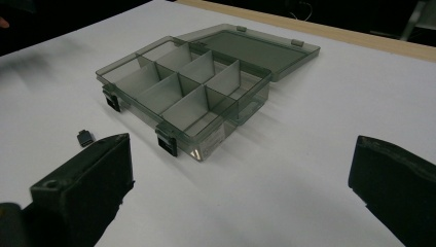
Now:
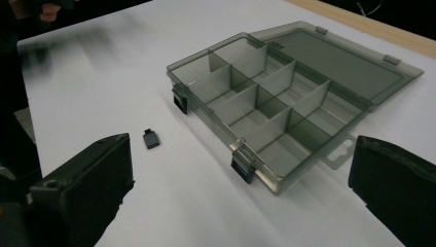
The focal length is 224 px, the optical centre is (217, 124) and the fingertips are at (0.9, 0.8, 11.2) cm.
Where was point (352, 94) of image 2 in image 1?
[256, 67]
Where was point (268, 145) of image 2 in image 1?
[194, 124]
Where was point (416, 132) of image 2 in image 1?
[317, 92]
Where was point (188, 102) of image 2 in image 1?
[119, 100]
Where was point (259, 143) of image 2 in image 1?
[183, 122]
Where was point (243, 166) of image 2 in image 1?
[165, 139]
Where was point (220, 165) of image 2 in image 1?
[151, 147]
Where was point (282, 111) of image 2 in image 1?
[196, 89]
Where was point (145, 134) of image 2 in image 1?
[79, 135]
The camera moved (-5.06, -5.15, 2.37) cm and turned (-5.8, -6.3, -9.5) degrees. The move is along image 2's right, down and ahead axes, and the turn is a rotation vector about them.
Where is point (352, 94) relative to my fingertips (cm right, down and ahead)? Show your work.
Same point in image 1: (256, 67)
Lens distortion: small
With the camera's turn undone = (256, 67) rotated by (5.8, 6.3, 9.5) degrees = (295, 50)
Disparity in x = 295 - 352 = -57 px
Pixels from centre = 295 - 217 = 78 px
Depth = (focal length · move right - pixels from centre · move ahead) / disparity = (224 · (-5.06) - 78 · 2.37) / (-57) = (-1133.44 - 184.86) / (-57) = -1318.3 / (-57) = 23.1 cm
Right of the camera = (x - centre x) · depth / focal length = (352 - 217) · 23.1 / 224 = 13.9 cm
Down from the camera = (y - centre y) · depth / focal length = (94 - 124) · 23.1 / 224 = -3.1 cm
From the fingertips = (right, down, depth) - fingertips = (13.9, -3.1, 23.1) - (0.9, 0.8, 11.2) = (13.0, -3.9, 11.9) cm
Would closing now pinch that exact spot? no
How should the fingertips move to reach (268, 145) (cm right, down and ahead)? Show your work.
Same point in image 1: (194, 124)
Lens distortion: small
With the camera's turn undone = (194, 124) rotated by (5.8, 6.3, 9.5) degrees = (221, 100)
Disparity in x = 221 - 268 = -47 px
Pixels from centre = 221 - 217 = 4 px
Depth = (focal length · move right - pixels from centre · move ahead) / disparity = (224 · (-5.06) - 4 · 2.37) / (-47) = (-1133.44 - 9.48) / (-47) = -1142.92 / (-47) = 24.3 cm
Right of the camera = (x - centre x) · depth / focal length = (268 - 217) · 24.3 / 224 = 5.5 cm
Down from the camera = (y - centre y) · depth / focal length = (145 - 124) · 24.3 / 224 = 2.3 cm
From the fingertips = (right, down, depth) - fingertips = (5.5, 2.3, 24.3) - (0.9, 0.8, 11.2) = (4.6, 1.5, 13.1) cm
Would closing now pinch that exact spot? no
